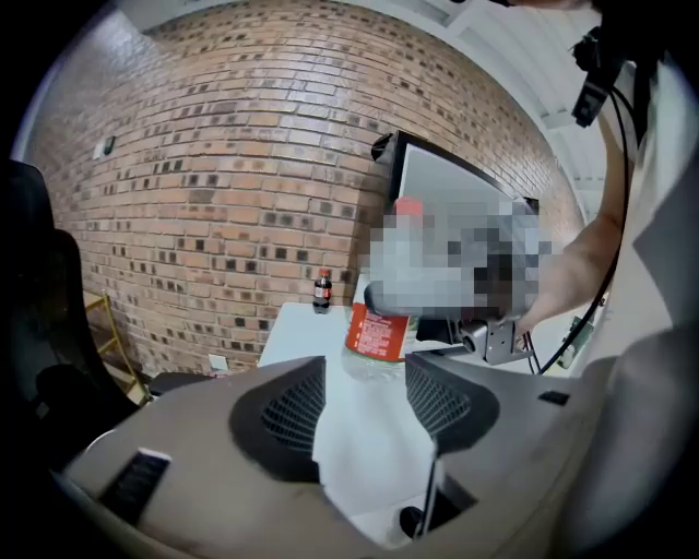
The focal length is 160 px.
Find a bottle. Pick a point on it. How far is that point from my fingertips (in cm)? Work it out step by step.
Where the fingertips would meet: pixel (372, 349), depth ~ 11.0 cm
Bottle: pixel (323, 286), depth ~ 53.0 cm
Ahead = object depth - fingertip depth = 53.0 - 11.0 = 42.0 cm
Right of the fingertips ~ -13.1 cm
Down from the fingertips ~ -1.2 cm
Total distance = sqrt(ahead**2 + right**2 + down**2) = sqrt(42.0**2 + (-13.1)**2 + (-1.2)**2) = 44.0 cm
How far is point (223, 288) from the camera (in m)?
0.522
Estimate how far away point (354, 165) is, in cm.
52.7
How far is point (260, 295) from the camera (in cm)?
56.7
